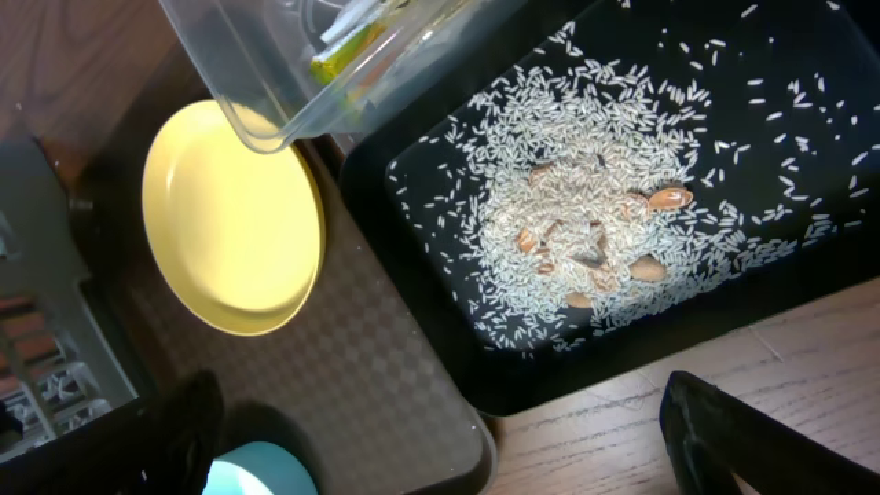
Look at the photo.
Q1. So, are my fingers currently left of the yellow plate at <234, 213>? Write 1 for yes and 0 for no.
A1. 0

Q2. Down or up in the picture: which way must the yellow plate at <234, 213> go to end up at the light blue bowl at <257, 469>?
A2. down

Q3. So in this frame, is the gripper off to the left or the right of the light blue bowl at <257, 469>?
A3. right

